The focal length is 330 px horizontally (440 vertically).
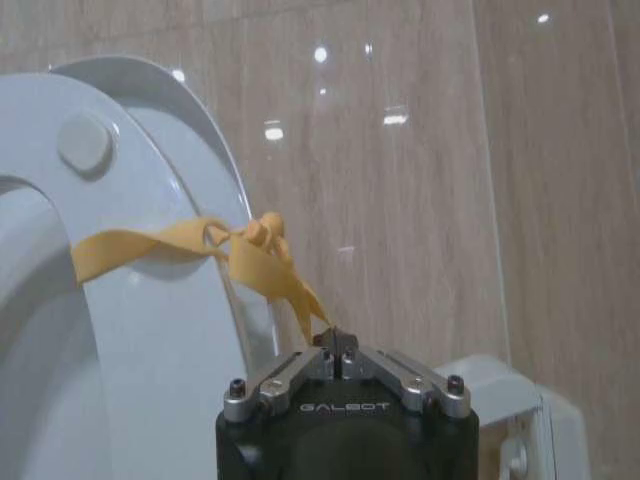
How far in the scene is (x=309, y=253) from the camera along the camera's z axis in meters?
0.56

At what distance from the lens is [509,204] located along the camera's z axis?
0.55 meters

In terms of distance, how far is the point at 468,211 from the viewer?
0.56 meters

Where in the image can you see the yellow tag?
(262,261)

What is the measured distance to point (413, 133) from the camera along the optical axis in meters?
0.58

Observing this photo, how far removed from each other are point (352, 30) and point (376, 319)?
15.84 inches

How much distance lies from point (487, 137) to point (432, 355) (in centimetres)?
30.4

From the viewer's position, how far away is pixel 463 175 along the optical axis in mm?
566

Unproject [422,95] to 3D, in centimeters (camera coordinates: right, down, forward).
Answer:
(17.6, -20.5, 58.6)

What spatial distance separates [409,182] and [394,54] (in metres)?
0.18

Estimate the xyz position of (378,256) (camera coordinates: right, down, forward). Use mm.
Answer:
(92, 13, 559)

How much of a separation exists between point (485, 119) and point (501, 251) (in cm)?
17.9

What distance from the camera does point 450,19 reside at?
0.60 meters

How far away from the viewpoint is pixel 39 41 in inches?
23.80

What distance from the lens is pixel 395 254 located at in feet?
1.83
